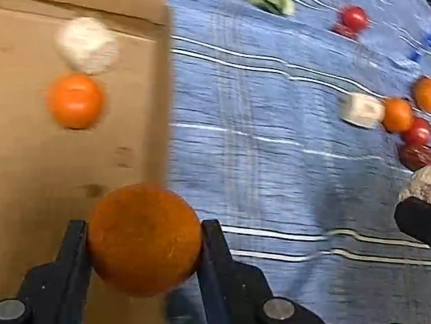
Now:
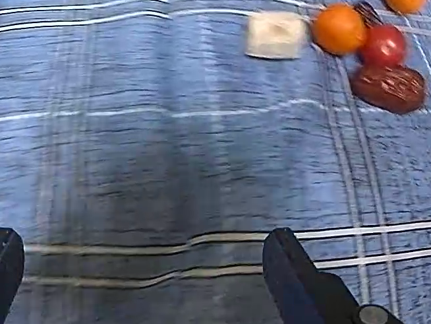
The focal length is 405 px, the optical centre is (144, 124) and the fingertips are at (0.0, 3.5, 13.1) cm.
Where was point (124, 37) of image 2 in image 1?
[268, 86]
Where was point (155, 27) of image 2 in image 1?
[287, 84]
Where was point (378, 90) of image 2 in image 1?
[416, 159]
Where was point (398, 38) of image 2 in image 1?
[428, 128]
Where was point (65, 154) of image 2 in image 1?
[243, 163]
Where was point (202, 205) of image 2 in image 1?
[327, 212]
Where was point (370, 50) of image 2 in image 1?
[411, 133]
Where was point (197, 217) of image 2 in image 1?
[325, 219]
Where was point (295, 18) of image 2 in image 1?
[377, 102]
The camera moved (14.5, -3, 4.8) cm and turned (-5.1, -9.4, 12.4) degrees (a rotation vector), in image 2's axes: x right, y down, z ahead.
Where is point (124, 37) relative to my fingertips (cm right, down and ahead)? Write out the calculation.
In image 1: (268, 86)
Lens distortion: small
Corrected for the turn = (268, 86) rotated by (5.1, 9.4, -12.4) degrees = (331, 10)
Shift in x = 331 - 124 = 207 px
Pixels from centre = 331 - 144 = 187 px
Depth = (focal length · move right - pixels from centre · move ahead) / shift = (405 · 14.5 - 187 · 4.8) / 207 = (5872.5 - 897.6) / 207 = 4974.9 / 207 = 24.0 cm
Right of the camera = (x - centre x) · depth / focal length = (124 - 144) · 24.0 / 405 = -1.2 cm
Down from the camera = (y - centre y) · depth / focal length = (37 - 124) · 24.0 / 405 = -5.2 cm
From the fingertips = (right, down, depth) - fingertips = (-1.2, -5.2, 24.0) - (0.0, 3.5, 13.1) = (-1.2, -8.7, 10.9) cm
Between the fingers? no
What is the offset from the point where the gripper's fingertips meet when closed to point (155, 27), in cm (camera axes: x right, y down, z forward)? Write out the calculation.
In image 1: (287, 84)
Lens distortion: small
Corrected for the turn = (287, 84) rotated by (5.1, 9.4, -12.4) degrees = (352, 3)
Shift in x = 352 - 155 = 197 px
Pixels from centre = 352 - 144 = 208 px
Depth = (focal length · move right - pixels from centre · move ahead) / shift = (405 · 14.5 - 208 · 4.8) / 197 = (5872.5 - 998.4) / 197 = 4874.1 / 197 = 24.7 cm
Right of the camera ≈ 0.7 cm
Down from the camera ≈ -6.1 cm
From the fingertips = (right, down, depth) - fingertips = (0.7, -6.1, 24.7) - (0.0, 3.5, 13.1) = (0.7, -9.6, 11.6) cm
Between the fingers? no
